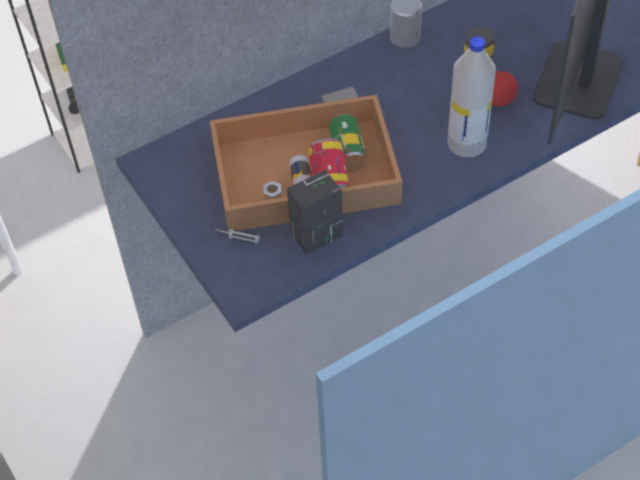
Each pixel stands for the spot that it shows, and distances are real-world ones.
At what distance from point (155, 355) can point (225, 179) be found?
3.288 ft

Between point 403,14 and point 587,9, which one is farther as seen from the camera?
point 403,14

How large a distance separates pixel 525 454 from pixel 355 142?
34.02 inches

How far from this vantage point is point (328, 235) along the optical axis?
8.123 ft

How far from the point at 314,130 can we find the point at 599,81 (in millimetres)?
677

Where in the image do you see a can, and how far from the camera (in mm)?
(328, 160), 2491 mm

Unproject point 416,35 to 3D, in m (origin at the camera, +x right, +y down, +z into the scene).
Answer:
(0.231, -0.490, 2.816)

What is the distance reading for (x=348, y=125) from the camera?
260.6cm

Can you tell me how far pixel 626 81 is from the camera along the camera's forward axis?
9.032 feet

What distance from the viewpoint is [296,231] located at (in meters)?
2.466

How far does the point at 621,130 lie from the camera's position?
3.915m

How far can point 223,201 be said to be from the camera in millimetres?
2503

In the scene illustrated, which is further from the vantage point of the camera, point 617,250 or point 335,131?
point 335,131

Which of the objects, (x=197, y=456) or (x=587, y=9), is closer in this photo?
(x=587, y=9)

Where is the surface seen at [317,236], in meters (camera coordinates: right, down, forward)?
(-0.005, -0.007, 2.456)

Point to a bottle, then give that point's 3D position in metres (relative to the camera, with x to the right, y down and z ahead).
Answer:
(471, 100), at (0.320, -0.295, 2.483)

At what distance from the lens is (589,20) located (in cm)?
253.7

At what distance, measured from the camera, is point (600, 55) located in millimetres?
2792

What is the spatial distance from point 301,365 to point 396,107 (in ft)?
3.243
